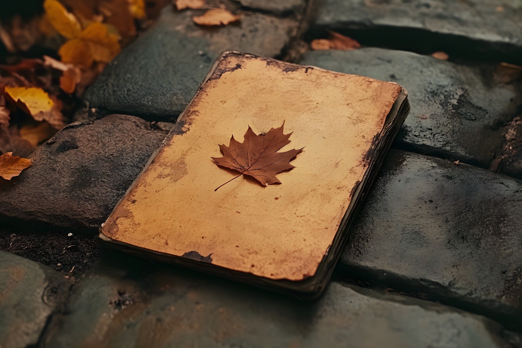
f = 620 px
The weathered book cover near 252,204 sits 16 inches from the camera.
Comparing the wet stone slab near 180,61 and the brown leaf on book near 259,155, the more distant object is the wet stone slab.
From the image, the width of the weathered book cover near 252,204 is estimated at 6 inches.
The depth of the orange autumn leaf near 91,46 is 22 inches.
